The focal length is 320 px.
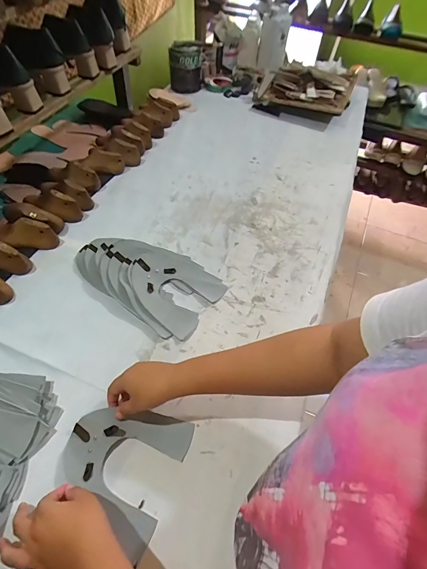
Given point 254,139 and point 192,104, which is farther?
point 192,104

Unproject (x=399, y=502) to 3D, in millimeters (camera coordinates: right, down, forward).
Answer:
(93, 109, 158)

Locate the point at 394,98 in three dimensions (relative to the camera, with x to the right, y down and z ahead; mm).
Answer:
(774, -795, 1355)

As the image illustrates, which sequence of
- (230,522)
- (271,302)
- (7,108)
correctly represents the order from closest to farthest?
(230,522), (271,302), (7,108)

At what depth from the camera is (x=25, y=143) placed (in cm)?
109.7

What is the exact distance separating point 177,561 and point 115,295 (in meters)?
0.390

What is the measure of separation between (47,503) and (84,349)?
0.223 metres

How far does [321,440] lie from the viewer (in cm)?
22.3

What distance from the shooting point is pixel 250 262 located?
25.98 inches

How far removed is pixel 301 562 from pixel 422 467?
3.84 inches

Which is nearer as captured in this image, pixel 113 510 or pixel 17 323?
pixel 113 510

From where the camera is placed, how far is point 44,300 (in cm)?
58.4

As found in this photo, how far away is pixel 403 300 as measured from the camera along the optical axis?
0.277m

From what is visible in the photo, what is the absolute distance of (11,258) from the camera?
58.7cm

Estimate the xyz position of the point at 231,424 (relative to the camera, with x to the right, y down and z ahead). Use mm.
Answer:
(27, 207, 468)

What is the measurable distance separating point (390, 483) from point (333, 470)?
0.038 m

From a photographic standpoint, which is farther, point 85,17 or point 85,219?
point 85,17

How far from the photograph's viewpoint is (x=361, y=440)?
0.188 m

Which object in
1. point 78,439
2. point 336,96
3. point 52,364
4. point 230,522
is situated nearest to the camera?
point 230,522

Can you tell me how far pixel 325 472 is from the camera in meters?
0.204

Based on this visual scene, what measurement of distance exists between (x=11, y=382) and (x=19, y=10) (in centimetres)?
73.0

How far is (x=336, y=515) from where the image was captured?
178mm

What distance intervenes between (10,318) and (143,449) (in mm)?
330
